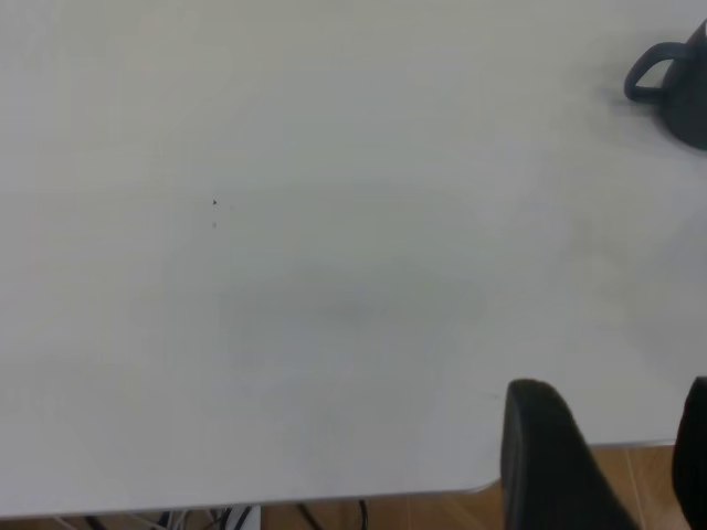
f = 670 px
How far is the point at (438, 189) from me, looking through this camera? (in cm)
55.6 centimeters.
How far is the point at (313, 395) from me, looking through this camera? (in cm)
48.5 centimeters.
How far is the point at (75, 138) from me, looking through this camera? (in cm)
58.3 centimeters.
How far is the point at (369, 483) from me, looking through this camera? (in cm)
45.9 centimeters.
How far is the point at (37, 38) from me, looking through this camera? (in cm)
63.2 centimeters.
